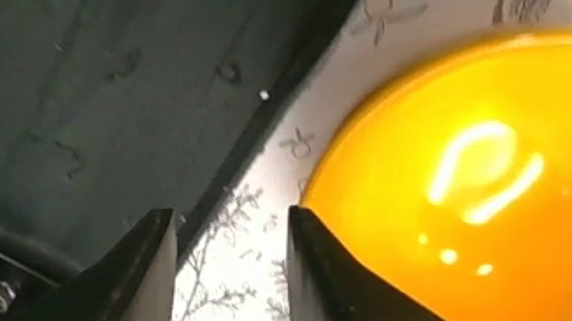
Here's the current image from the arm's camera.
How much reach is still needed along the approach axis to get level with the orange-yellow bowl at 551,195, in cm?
3.0
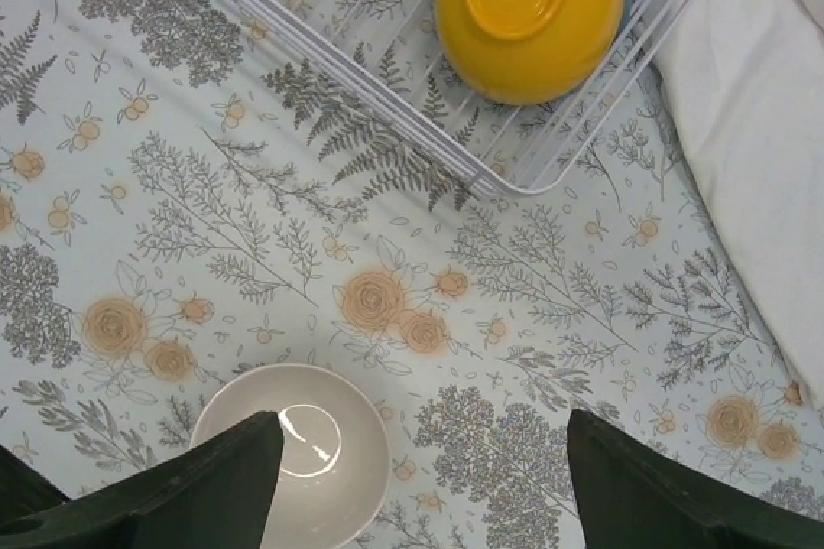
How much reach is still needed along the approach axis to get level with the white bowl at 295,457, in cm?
11.2
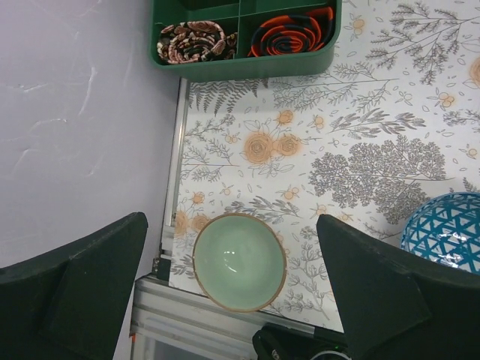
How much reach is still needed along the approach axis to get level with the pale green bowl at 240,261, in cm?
8.8
